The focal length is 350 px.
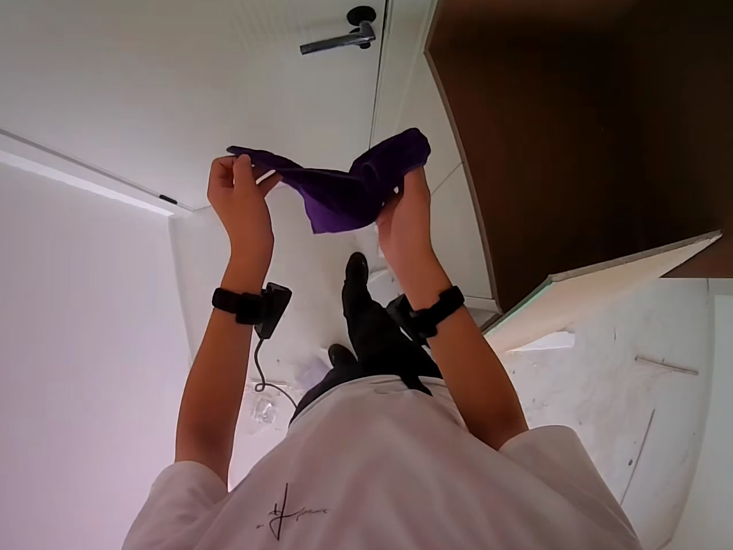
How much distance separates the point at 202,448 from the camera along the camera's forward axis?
14.18 inches

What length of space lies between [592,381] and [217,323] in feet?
6.090

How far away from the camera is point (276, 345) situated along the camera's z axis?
1474 millimetres

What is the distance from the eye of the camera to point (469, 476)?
0.264 metres

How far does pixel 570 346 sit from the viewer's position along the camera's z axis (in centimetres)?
153.9

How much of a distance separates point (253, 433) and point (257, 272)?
4.497 feet

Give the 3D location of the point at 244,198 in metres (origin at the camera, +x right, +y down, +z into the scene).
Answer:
(-0.135, -0.088, 0.372)

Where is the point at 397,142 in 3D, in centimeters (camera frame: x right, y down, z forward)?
(4.3, -17.5, 44.5)

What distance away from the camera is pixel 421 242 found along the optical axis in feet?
1.313

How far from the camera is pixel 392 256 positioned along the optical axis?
41.7cm

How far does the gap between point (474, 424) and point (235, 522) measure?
0.285 m

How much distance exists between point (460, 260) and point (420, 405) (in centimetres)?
34.0

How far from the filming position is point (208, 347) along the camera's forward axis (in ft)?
1.242

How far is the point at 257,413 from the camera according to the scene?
144.9 cm

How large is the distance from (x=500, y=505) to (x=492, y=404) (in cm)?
17.9

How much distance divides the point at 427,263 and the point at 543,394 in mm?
1494

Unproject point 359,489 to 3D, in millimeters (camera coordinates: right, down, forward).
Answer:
(-2, 182, 261)

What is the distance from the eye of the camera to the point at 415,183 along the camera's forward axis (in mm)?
411
